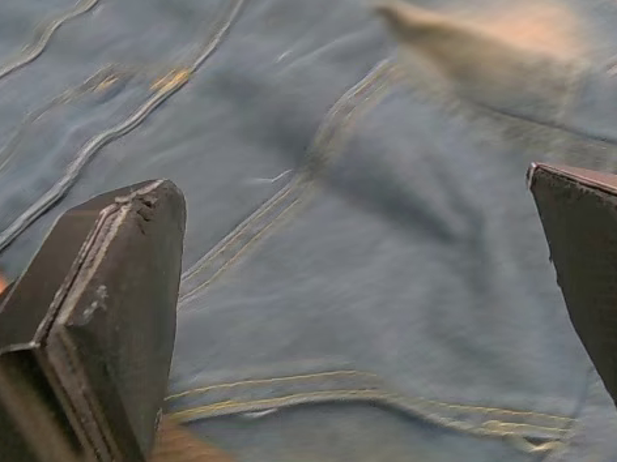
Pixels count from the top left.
[request] What depth does the camera see pixel (17, 78) at, in inches?
[reply] 9.9
[request] Tell me the distance between the camera and pixel (345, 67). I need it in inches.
[reply] 10.3
[request] Who is nearer to the camera, pixel (149, 276) or pixel (3, 278)?
[reply] pixel (149, 276)
[request] Let me know the depth of pixel (275, 375). I need it in inches.
[reply] 6.4
